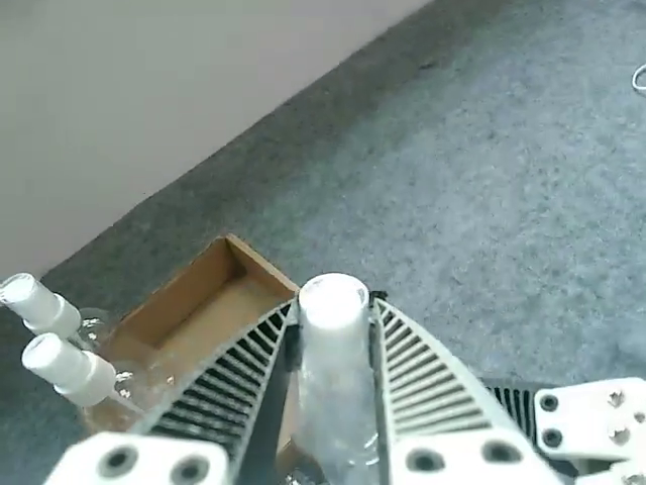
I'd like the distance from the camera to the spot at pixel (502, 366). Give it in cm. 28.8cm
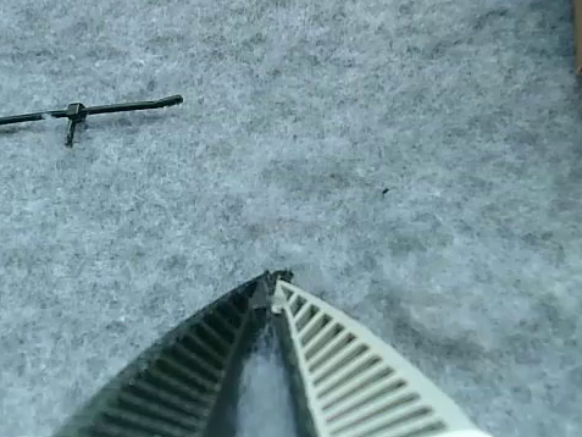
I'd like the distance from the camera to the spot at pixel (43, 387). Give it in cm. 15.0cm
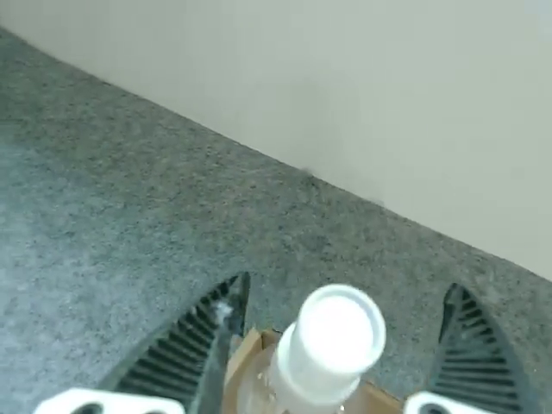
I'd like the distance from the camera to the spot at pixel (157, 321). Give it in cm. 23.0cm
